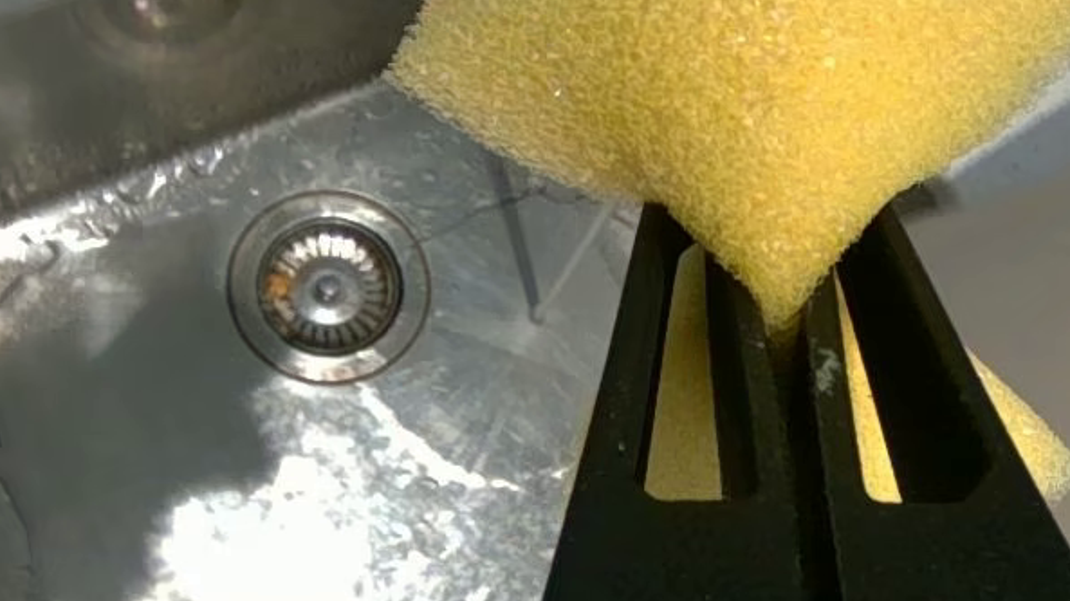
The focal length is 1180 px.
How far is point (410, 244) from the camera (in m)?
0.681
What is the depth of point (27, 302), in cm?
60.0
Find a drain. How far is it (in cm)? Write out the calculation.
Pixel: (329, 275)
Endpoints: (230, 286), (426, 286)
Span in the image = 426 - 230 = 196 px
Physical span ~ 10.7 cm
Distance = focal length * physical span / span in the image = 1180 * 10.7 / 196 = 64.4 cm
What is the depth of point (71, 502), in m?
0.570
